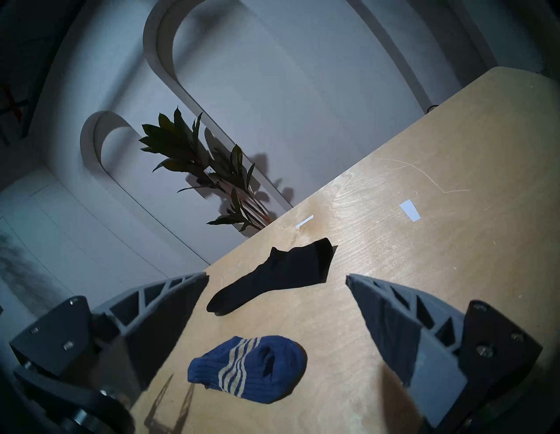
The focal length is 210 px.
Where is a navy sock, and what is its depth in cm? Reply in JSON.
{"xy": [247, 368], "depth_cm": 23.8}
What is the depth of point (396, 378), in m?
0.139
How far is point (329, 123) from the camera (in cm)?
165.1
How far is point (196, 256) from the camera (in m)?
2.475
